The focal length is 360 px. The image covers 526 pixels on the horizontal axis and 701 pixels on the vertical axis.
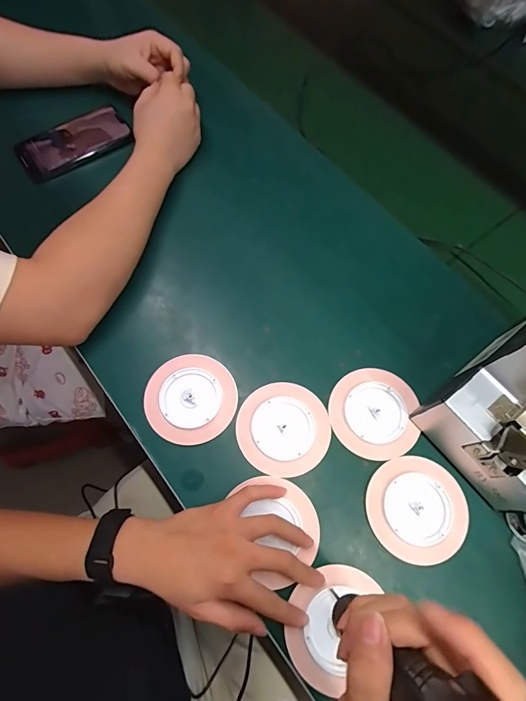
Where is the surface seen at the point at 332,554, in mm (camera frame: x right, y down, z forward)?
(69, 203, 348)

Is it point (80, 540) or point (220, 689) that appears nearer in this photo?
point (80, 540)

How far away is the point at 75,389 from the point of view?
1.905 feet

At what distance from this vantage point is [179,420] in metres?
0.391

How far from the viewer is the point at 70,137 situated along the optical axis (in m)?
0.538

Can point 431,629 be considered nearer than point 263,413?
Yes

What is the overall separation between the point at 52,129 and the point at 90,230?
247 millimetres

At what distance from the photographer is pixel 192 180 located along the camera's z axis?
0.507 m

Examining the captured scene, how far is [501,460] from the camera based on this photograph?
320 millimetres

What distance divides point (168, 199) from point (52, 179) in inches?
6.84

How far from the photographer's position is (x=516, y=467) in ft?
1.025

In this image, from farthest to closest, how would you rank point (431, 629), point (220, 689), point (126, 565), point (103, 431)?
1. point (103, 431)
2. point (220, 689)
3. point (126, 565)
4. point (431, 629)

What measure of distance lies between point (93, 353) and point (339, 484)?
1.039 feet

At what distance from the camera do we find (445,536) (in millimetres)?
354

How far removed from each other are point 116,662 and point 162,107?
0.615 meters

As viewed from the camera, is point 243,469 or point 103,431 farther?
point 103,431

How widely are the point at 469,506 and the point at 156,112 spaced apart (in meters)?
0.599

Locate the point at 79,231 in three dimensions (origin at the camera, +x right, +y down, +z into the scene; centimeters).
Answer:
(-20.9, -13.4, 41.2)

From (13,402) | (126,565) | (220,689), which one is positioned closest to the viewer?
(126,565)

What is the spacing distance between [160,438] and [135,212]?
0.278m

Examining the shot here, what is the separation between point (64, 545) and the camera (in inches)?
12.96

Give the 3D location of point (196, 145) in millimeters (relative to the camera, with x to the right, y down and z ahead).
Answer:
(-94, -288, 524)

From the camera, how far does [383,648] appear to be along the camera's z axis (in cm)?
18.0
